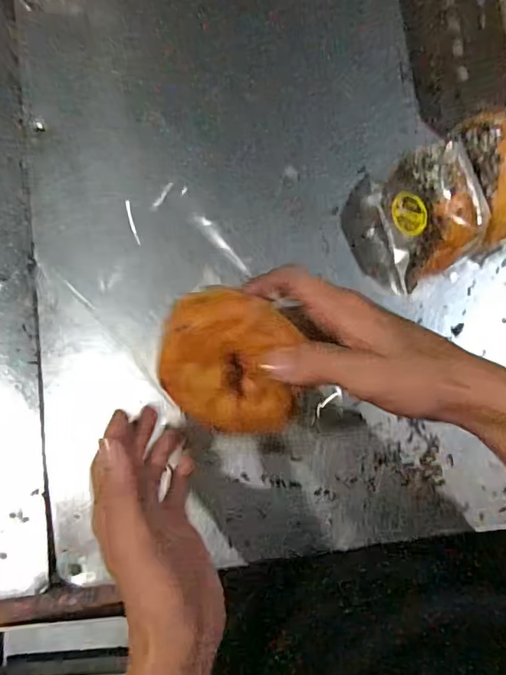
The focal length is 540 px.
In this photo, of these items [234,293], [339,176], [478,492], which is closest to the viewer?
[234,293]

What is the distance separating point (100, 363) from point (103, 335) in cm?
2.5

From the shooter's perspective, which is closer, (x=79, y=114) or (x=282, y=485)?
(x=282, y=485)

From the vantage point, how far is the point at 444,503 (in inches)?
16.93

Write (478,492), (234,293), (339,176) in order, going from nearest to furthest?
(234,293), (478,492), (339,176)

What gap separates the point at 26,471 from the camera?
445 millimetres

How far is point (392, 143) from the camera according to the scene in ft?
1.557

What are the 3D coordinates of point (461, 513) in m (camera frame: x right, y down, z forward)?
(0.165, 0.140, 0.428)

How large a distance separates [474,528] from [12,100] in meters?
0.553

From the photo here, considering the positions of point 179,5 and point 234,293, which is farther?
point 179,5

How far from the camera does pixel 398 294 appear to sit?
1.490 feet

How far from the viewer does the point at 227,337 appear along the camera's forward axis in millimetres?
305

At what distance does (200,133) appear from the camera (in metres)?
0.489

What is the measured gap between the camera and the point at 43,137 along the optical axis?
0.496m

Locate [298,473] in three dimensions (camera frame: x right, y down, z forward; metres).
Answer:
(0.037, 0.110, 0.436)

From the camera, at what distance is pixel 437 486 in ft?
1.415

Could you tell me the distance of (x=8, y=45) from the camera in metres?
0.514

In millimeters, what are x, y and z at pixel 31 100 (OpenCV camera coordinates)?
(-208, -221, 505)

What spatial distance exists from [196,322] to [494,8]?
1.433ft

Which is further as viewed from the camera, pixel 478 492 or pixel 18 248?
pixel 18 248

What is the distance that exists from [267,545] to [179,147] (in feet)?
1.145

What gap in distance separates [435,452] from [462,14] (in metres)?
0.403
